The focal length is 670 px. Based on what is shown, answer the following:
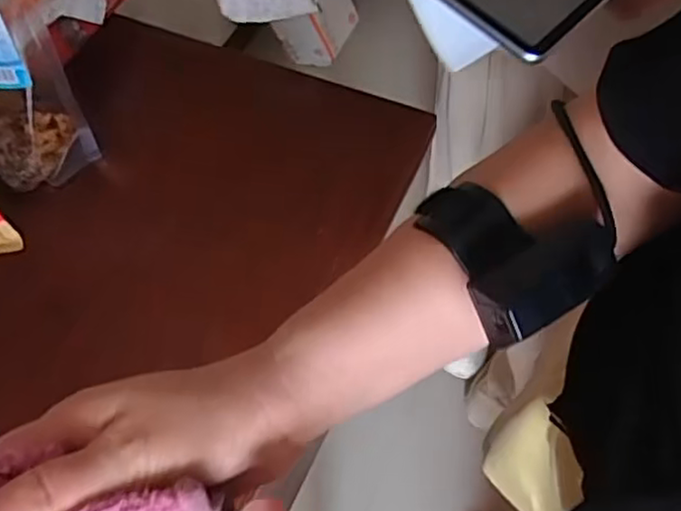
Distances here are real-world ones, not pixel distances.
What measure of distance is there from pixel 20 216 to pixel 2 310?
0.296ft

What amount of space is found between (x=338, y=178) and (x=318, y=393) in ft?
1.48

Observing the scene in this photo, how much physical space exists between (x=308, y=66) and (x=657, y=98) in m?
1.49

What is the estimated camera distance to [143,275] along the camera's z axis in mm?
691

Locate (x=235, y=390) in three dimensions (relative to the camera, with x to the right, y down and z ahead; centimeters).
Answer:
(-4.1, 5.3, 27.4)

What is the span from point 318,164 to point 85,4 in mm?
288

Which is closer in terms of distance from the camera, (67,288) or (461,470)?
(67,288)

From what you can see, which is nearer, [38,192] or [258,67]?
[38,192]

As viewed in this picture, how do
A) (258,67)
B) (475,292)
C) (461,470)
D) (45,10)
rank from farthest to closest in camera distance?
(461,470), (258,67), (45,10), (475,292)

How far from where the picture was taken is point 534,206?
325 mm

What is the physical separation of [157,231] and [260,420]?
0.47 meters

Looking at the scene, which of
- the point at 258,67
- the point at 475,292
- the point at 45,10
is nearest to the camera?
the point at 475,292

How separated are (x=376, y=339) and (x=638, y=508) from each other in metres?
0.13

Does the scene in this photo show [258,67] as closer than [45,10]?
No

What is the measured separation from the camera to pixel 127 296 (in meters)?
0.68

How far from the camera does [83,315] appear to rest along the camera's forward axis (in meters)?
0.66

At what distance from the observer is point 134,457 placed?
0.836 ft

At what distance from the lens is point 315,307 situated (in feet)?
0.98

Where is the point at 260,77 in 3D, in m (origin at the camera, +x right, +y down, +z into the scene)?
(-0.087, -0.197, 0.739)

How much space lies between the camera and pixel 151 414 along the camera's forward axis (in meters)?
0.26

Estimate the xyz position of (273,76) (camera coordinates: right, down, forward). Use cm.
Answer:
(-7.2, -19.9, 73.9)

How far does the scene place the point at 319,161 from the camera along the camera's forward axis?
28.40 inches

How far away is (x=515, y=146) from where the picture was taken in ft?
1.15
